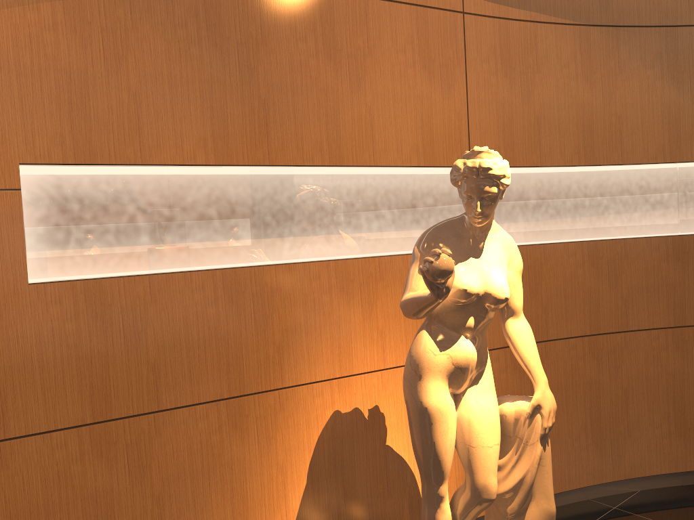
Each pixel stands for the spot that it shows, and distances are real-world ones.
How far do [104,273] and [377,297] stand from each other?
3.79 feet

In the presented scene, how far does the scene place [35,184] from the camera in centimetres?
204

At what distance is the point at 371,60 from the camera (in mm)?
2670

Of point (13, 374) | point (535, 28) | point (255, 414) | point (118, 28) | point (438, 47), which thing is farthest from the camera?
point (535, 28)

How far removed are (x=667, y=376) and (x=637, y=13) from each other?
201cm

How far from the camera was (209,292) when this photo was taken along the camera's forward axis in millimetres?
2333

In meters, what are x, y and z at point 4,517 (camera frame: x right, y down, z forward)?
(-1.14, 0.86, 2.01)

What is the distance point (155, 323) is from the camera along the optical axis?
7.34 ft

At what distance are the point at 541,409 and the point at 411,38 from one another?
172 centimetres

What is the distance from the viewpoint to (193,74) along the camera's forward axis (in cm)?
229

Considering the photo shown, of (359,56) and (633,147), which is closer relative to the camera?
(359,56)

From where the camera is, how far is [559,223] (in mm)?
3194

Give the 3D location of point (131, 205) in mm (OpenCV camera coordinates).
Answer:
(-788, -199, 2194)

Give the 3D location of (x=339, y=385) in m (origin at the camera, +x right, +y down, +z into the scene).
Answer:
(-0.03, 0.55, 2.62)

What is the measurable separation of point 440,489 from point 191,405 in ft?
3.24

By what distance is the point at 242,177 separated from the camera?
239 cm

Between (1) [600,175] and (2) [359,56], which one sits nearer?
(2) [359,56]

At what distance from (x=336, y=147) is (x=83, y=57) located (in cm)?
103

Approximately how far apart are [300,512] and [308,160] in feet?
4.86

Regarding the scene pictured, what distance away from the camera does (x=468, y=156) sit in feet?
6.77

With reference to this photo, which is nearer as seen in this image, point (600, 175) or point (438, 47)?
point (438, 47)

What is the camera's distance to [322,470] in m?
2.58

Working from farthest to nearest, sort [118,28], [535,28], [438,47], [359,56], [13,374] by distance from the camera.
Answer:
[535,28] > [438,47] > [359,56] > [118,28] > [13,374]
